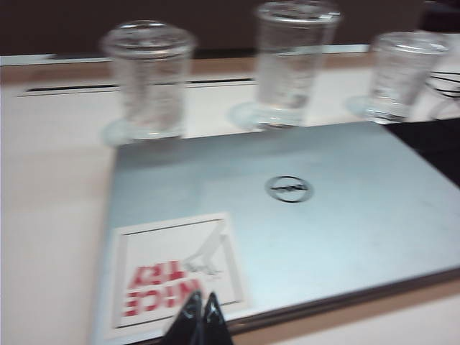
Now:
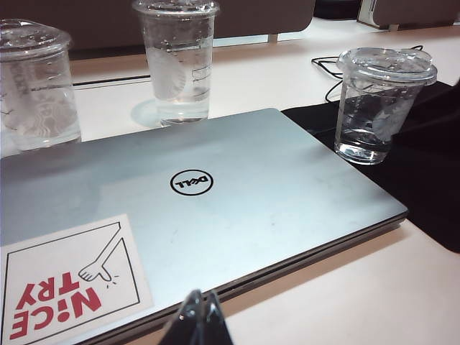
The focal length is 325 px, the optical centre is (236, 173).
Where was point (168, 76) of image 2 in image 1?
[273, 81]
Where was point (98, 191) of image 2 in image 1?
[201, 186]
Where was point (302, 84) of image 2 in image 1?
hidden
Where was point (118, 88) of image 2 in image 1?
[216, 90]
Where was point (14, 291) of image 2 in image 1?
[127, 271]
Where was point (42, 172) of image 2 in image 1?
[152, 163]
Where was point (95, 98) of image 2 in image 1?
[196, 97]
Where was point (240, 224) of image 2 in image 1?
[341, 241]
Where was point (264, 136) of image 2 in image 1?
[366, 150]
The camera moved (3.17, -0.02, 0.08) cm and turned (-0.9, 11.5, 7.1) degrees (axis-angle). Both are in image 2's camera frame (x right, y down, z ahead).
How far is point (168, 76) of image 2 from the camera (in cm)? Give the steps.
In image 1: (273, 81)
Lens distortion: small
Corrected for the turn = (273, 81) rotated by (0.9, -11.5, -7.1) degrees = (196, 76)
Shift in x = 196 - 168 = 28 px
Pixels from centre = 196 - 236 = -40 px
Depth = (focal length · move right - pixels from centre · move ahead) / shift = (325 · 3.17 - (-40) · 0.08) / 28 = (1030.25 - (-3.2)) / 28 = 1033.45 / 28 = 36.9 cm
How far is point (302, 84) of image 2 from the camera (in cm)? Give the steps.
In image 1: hidden, so can't triangulate
Depth by eye ≈ 58.9 cm
